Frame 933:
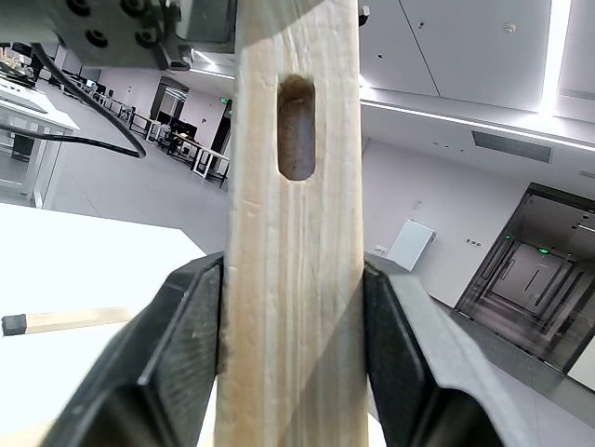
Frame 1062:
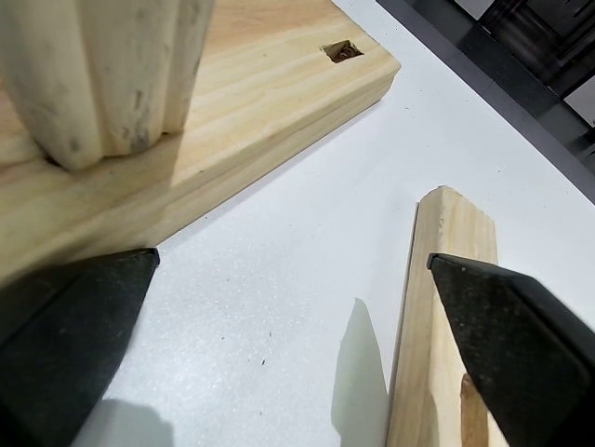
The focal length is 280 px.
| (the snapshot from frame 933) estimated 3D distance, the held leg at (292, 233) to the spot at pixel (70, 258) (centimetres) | 56.7 |
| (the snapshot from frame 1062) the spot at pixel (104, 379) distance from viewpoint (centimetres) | 7.1 |
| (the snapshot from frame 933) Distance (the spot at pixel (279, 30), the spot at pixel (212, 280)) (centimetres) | 8.3 |
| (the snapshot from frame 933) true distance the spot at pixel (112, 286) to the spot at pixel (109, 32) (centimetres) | 46.3 |
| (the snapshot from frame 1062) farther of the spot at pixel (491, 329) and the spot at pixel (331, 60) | spot at pixel (331, 60) |
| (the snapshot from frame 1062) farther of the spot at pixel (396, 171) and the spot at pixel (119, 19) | spot at pixel (396, 171) |
